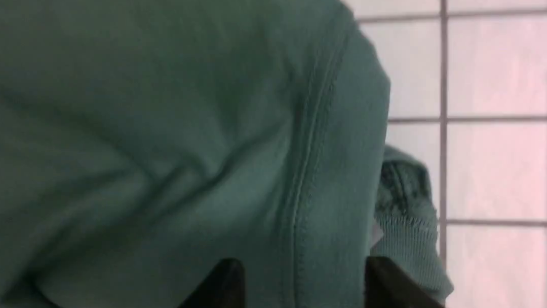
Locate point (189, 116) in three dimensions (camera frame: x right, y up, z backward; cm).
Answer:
(-3.1, 1.3, -16.9)

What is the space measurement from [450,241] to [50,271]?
0.496 feet

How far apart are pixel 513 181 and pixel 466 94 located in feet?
0.120

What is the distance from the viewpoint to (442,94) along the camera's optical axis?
17.2 cm

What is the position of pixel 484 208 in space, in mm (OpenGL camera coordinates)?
(79, -20, -169)

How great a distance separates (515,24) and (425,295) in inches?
4.72

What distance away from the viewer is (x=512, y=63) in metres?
0.166

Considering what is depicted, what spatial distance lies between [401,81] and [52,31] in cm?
13.3

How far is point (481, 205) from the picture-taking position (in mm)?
170

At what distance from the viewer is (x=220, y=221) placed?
0.522 feet

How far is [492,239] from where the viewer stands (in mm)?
169

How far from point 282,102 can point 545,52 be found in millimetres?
96

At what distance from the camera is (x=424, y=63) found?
0.569 ft

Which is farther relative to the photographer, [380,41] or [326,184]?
[380,41]

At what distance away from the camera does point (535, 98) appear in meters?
0.165

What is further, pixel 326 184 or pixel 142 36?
pixel 142 36

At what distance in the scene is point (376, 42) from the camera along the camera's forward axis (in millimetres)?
178

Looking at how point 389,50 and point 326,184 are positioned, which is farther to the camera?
point 389,50

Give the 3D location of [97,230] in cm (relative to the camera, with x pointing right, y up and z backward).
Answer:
(-6.5, -2.8, -17.2)

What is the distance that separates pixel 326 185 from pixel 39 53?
0.119 metres

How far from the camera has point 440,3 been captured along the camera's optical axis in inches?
6.77
